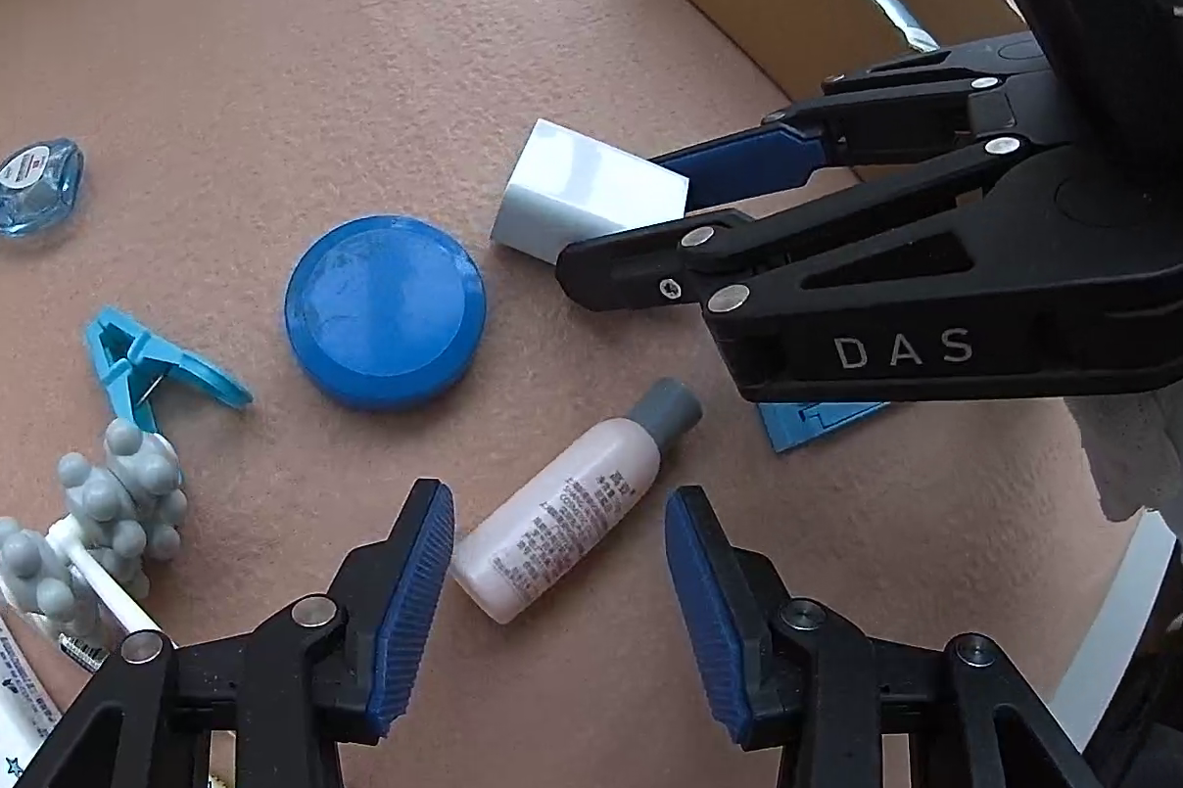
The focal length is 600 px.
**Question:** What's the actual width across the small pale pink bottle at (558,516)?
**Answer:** 2.0 cm

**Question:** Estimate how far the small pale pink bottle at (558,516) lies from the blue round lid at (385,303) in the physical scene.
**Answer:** 6.2 cm

